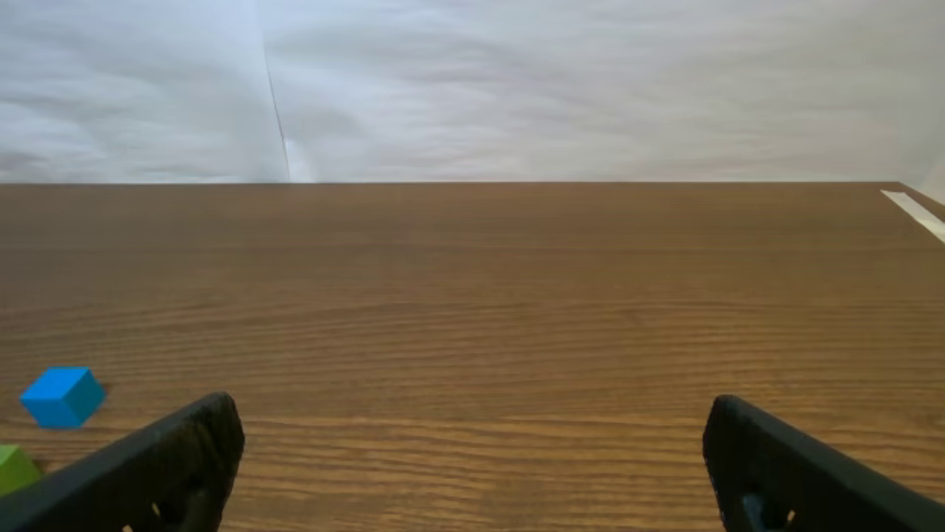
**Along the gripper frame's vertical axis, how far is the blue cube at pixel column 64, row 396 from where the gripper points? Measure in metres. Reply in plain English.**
For the arm to point straight at the blue cube at pixel column 64, row 396, its up/down shift in the gripper frame is 0.135 m down.

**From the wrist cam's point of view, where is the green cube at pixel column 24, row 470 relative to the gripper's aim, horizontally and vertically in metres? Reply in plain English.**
0.245 m left and 0.146 m down should do it.

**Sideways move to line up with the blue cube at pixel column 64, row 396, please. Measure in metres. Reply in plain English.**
Maybe 0.254 m left.

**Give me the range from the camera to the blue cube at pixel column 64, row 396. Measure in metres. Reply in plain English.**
The blue cube at pixel column 64, row 396 sits about 0.296 m away.

